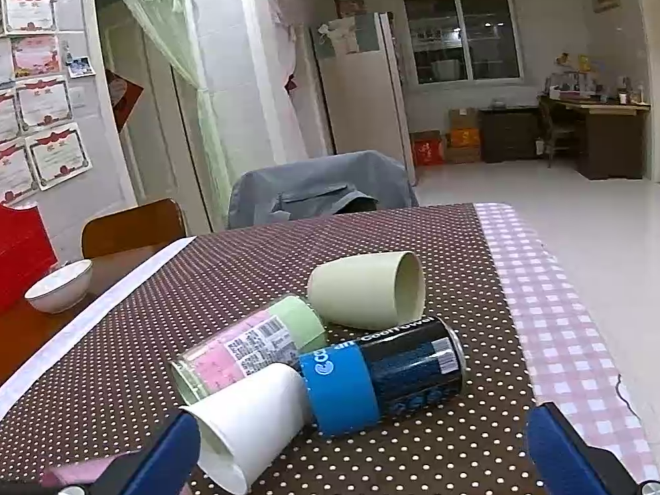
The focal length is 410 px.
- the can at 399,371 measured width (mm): 63
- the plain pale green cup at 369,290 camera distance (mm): 380
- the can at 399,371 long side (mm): 112
